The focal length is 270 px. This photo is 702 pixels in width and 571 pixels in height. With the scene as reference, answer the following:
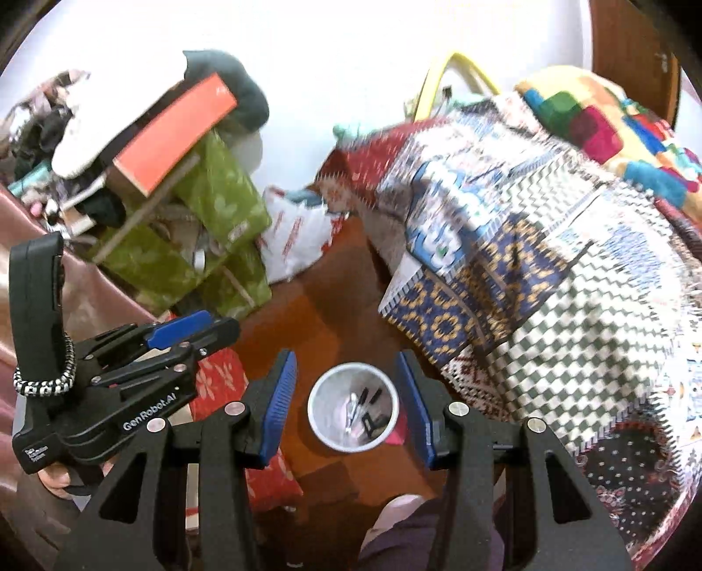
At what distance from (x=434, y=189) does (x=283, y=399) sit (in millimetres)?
309

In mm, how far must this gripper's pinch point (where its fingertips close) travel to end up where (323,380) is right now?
443

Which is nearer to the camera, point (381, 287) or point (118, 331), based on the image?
point (118, 331)

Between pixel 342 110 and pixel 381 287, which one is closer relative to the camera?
pixel 381 287

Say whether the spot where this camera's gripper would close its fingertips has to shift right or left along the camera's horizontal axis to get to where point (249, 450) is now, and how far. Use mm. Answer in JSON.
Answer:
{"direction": "left", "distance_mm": 26}

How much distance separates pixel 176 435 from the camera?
0.207 ft

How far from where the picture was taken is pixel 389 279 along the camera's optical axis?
817 millimetres

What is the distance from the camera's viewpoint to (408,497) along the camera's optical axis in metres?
0.479

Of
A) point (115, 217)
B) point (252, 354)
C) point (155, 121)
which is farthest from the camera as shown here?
point (252, 354)

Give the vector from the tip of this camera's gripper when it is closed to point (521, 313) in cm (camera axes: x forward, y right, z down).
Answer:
(13.5, 20.7, -1.0)

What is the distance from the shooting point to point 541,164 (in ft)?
1.040

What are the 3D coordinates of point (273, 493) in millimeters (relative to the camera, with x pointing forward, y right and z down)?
(455, -150, 439)

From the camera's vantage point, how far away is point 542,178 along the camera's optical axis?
32.1 centimetres

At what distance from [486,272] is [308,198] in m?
0.883

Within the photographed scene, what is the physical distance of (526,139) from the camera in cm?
37.1

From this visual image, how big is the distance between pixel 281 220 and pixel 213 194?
1.131ft

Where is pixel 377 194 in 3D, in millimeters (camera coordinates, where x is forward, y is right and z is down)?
(412, 55, -154)

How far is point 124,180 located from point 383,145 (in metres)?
0.484

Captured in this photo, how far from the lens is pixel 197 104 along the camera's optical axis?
1.167ft

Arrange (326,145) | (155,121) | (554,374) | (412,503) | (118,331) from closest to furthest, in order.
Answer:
(118,331) < (554,374) < (155,121) < (412,503) < (326,145)

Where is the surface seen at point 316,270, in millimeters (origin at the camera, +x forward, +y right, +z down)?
(955, -94, -70)

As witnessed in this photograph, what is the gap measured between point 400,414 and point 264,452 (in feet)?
2.112

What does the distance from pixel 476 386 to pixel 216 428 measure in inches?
14.81

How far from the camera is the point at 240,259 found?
0.790m

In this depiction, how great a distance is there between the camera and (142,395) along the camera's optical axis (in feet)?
0.289

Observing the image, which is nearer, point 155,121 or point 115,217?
point 155,121

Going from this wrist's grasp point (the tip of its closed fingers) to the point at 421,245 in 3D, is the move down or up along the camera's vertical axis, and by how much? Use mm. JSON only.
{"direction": "up", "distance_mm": 95}
